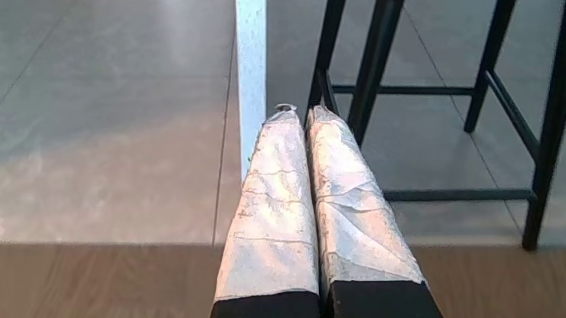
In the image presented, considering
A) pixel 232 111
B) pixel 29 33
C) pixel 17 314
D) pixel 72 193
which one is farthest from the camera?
pixel 29 33

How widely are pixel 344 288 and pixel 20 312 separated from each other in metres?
0.92

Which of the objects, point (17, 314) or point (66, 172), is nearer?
point (17, 314)

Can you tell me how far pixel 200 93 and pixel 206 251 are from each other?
0.56 metres

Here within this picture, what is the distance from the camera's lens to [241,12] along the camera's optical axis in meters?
0.67

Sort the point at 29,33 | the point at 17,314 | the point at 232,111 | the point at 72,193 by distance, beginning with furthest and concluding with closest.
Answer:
the point at 29,33, the point at 232,111, the point at 72,193, the point at 17,314

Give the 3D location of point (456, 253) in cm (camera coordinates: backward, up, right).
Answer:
(-97.9, -18.5, 33.8)

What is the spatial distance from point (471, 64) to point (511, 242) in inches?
27.93

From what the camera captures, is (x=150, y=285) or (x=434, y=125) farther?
(x=434, y=125)

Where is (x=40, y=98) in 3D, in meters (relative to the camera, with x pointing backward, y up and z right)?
(-1.330, 0.169, -0.671)

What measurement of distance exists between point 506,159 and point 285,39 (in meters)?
0.78

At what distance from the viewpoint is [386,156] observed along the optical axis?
3.926ft

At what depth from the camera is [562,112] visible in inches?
31.98

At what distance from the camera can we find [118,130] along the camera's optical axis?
4.031 feet

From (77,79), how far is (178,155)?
18.94 inches

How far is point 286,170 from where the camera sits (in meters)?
0.10

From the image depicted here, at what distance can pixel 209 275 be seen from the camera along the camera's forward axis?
91.3 cm

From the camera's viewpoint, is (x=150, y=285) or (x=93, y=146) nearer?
(x=150, y=285)

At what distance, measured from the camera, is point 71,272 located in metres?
0.90

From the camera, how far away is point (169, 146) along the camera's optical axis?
3.899ft

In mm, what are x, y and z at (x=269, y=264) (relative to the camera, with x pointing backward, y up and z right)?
(-83, -18, -2)

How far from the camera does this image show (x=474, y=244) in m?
1.00

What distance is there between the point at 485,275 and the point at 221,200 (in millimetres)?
540
